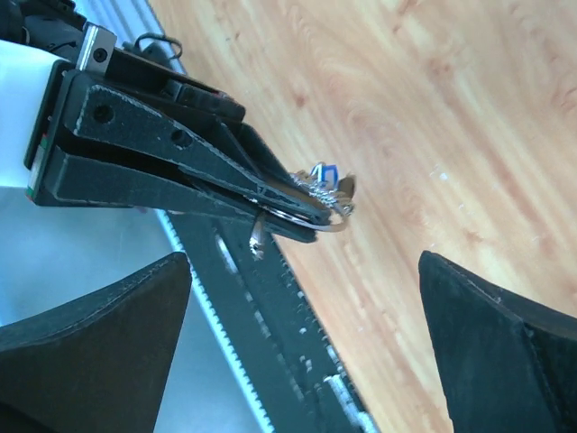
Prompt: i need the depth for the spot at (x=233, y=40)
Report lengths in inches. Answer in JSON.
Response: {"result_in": 20.5}

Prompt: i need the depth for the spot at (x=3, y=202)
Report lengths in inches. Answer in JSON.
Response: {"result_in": 25.0}

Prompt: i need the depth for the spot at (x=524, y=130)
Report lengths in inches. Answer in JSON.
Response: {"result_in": 16.0}

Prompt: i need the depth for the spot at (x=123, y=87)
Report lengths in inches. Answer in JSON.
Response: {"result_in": 6.6}

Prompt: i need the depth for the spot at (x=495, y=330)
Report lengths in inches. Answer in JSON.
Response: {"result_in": 3.4}

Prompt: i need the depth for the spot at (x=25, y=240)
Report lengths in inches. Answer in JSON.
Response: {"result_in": 24.3}

